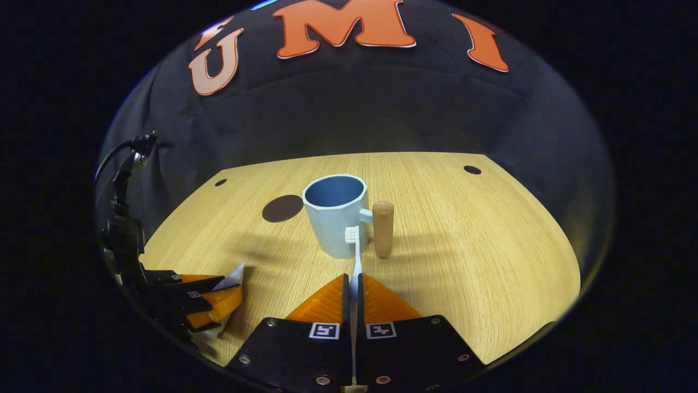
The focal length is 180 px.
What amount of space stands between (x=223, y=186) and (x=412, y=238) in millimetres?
560

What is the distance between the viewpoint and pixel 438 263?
0.633 feet

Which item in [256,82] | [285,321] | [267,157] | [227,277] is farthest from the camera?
[267,157]

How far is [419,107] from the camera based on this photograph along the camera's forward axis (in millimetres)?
379

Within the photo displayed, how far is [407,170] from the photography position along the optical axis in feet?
1.309

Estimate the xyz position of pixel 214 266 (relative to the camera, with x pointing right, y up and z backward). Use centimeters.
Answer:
(-23.5, -12.5, -21.2)

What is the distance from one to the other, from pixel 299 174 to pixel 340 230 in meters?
0.311

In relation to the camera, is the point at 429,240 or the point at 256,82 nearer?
the point at 429,240

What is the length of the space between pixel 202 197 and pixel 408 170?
63.7 centimetres

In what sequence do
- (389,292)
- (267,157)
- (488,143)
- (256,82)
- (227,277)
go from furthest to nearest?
1. (267,157)
2. (488,143)
3. (256,82)
4. (227,277)
5. (389,292)

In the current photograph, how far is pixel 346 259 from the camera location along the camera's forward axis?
21.9cm

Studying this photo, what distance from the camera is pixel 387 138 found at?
47.1 centimetres

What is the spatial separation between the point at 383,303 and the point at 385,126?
0.472 metres

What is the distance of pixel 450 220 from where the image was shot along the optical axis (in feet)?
0.821

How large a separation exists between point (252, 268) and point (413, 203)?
0.290 m

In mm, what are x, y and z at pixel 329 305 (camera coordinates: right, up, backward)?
(-13, -75, -93)

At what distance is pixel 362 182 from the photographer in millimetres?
196

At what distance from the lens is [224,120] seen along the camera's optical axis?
0.420 meters

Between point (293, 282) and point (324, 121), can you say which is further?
point (324, 121)

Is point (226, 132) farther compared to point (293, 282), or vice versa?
point (226, 132)

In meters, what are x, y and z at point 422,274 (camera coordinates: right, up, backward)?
(0.088, -0.101, -0.184)

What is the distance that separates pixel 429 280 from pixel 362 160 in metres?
0.386

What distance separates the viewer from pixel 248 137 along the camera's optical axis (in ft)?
1.581
